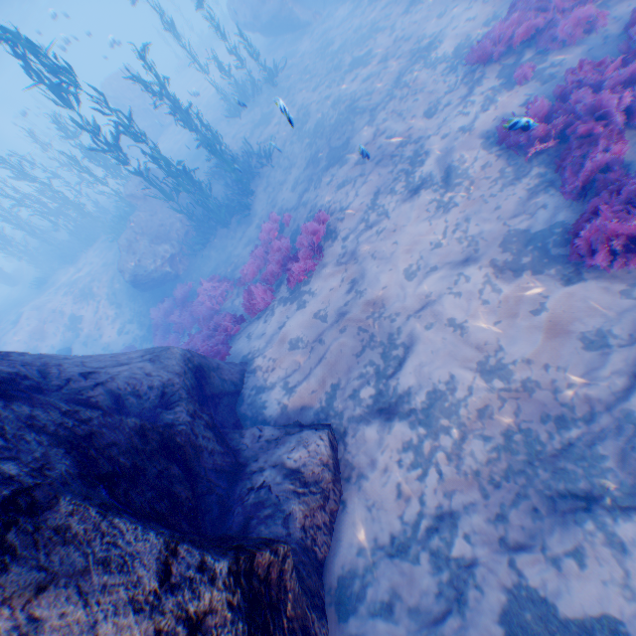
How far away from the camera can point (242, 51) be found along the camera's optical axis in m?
25.0

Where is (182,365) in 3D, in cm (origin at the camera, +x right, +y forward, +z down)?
(-256, 600, 89)

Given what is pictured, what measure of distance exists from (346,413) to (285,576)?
9.46ft

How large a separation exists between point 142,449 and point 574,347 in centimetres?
597

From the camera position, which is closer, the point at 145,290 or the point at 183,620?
the point at 183,620

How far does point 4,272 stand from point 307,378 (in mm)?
35011

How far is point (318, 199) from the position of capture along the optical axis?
1037 cm

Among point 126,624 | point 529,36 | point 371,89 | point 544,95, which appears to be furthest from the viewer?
point 371,89

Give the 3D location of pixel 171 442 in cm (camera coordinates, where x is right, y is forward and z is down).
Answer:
(-196, 425, 167)

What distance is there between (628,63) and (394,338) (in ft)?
21.1

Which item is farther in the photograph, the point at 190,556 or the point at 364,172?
the point at 364,172

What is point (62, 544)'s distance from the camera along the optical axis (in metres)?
2.24

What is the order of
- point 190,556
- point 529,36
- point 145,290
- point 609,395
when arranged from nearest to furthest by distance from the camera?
point 190,556 < point 609,395 < point 529,36 < point 145,290

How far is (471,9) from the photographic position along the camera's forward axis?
10.1 m

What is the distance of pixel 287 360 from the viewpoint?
7164 mm

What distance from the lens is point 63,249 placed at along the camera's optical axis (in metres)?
22.2

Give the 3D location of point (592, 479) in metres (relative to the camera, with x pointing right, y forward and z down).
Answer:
(3.28, 3.79, 1.93)

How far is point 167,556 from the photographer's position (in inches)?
95.0

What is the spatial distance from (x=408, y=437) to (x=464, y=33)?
11954 mm

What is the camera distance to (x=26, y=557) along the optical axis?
2.07 metres

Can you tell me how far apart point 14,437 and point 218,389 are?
12.4 feet

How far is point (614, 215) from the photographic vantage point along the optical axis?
4.70 meters

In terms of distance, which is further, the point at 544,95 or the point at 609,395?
the point at 544,95
